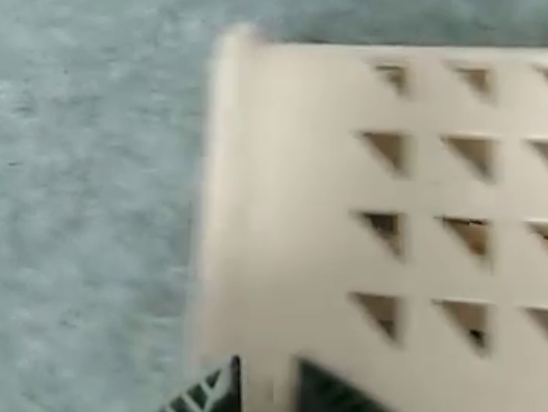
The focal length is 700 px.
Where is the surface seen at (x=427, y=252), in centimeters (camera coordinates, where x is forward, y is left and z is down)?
(13.4, -3.0, 0.9)

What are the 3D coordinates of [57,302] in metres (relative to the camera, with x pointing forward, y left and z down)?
(0.167, 0.052, 0.023)

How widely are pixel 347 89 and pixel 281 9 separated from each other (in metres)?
0.026

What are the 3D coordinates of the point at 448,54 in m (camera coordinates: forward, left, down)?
(0.148, -0.037, -0.032)

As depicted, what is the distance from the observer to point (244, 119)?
0.149 meters

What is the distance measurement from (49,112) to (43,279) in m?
0.040

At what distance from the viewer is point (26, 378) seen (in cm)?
16.5

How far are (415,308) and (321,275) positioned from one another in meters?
0.019

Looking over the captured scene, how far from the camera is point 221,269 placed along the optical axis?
143mm

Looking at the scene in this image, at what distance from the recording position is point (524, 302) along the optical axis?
12.9cm

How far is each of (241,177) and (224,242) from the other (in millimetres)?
14

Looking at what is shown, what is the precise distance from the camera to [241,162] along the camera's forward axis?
0.147m

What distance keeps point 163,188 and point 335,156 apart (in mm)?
45

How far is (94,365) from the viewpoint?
0.166 m

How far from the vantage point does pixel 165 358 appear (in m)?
0.165

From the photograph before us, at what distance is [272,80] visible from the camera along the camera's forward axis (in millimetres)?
151

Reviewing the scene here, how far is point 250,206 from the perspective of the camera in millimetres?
145
